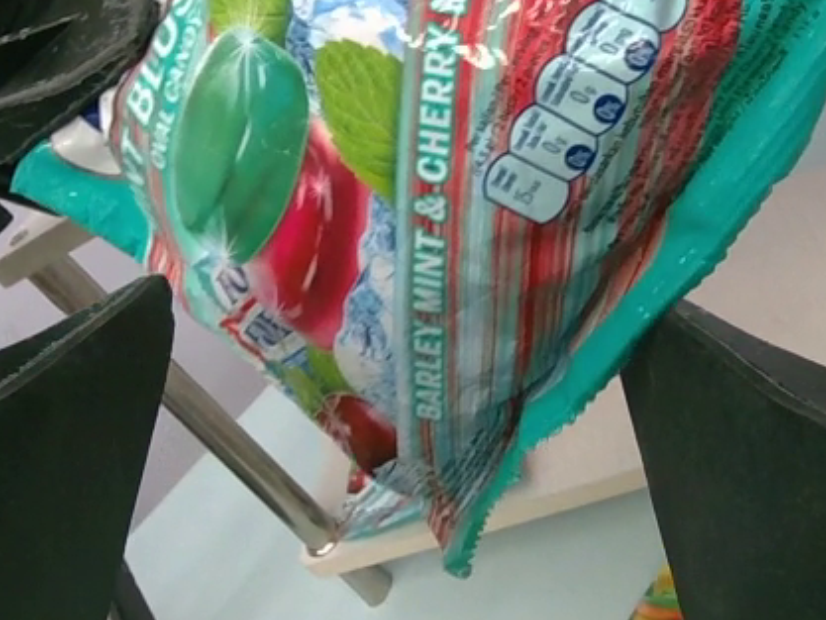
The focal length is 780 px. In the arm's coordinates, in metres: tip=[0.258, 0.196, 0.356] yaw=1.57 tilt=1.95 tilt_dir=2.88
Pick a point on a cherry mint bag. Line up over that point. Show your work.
Cherry mint bag: at (438, 129)
Spot straight below the gripper: (390, 291)
Offset right in the image ≈ 0.028 m
Offset up in the image ≈ -0.019 m (as if seen from straight overhead; perspective puts the point's pixel above the landing spot)
Image right, in the arm's axes = (cos(yaw), sin(yaw)) = (cos(1.57), sin(1.57)) = (0.001, 1.000)
Image up, in the arm's axes = (-sin(yaw), cos(yaw)) = (-1.000, 0.001)
Move = offset right * image right + offset up * image up = 0.028 * (0.001, 1.000) + (-0.019) * (-1.000, 0.001) = (0.019, 0.028) m
Target = tip + move = (0.258, 0.196) + (0.019, 0.028) = (0.277, 0.224) m
Distance to move = sqrt(0.019^2 + 0.028^2) = 0.034 m
Lined up before the move (within 0.02 m)? 0.034 >= 0.02, so no
